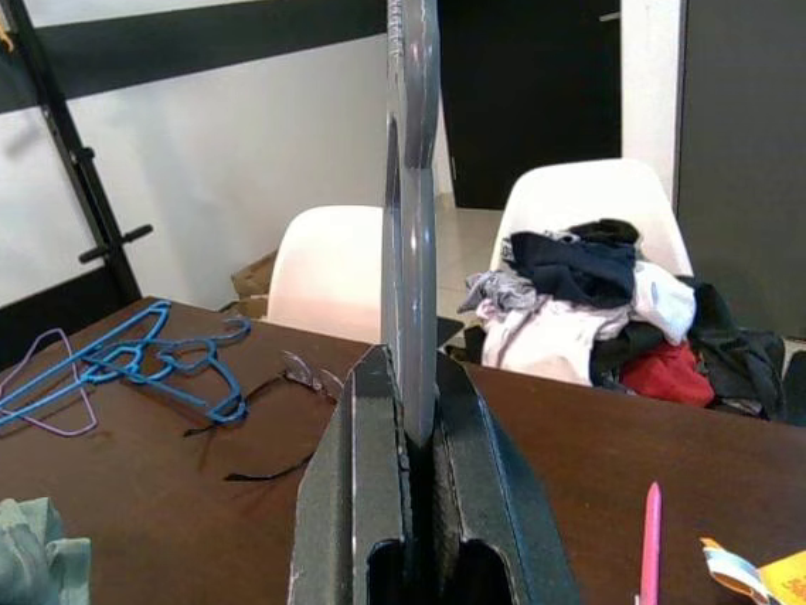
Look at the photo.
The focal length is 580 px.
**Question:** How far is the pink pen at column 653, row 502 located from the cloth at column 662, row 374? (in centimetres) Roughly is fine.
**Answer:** 50 centimetres

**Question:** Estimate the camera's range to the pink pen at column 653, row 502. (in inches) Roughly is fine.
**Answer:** 16 inches

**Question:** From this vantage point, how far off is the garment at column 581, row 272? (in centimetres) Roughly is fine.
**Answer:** 86 centimetres

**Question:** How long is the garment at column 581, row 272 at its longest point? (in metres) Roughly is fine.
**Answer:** 0.19 metres

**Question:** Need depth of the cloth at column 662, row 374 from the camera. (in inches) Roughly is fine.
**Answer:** 33 inches

